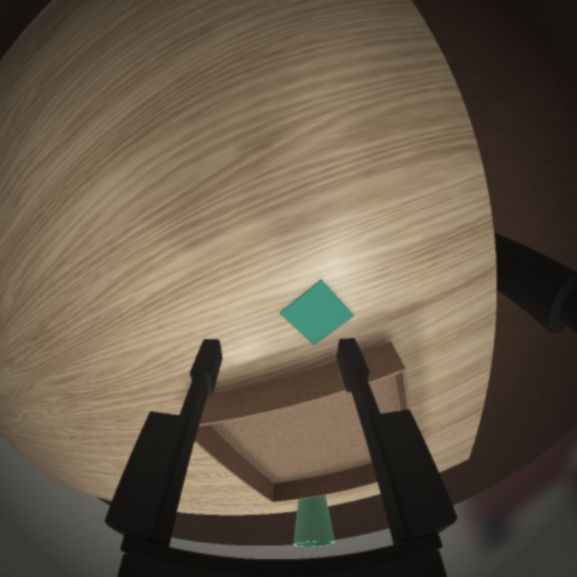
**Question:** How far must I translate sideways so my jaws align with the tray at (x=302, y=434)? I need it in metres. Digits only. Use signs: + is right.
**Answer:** 0.028

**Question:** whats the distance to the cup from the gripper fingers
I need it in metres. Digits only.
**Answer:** 0.387

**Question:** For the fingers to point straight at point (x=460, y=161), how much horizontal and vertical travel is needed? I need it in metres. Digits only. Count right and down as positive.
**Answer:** [0.148, -0.114]

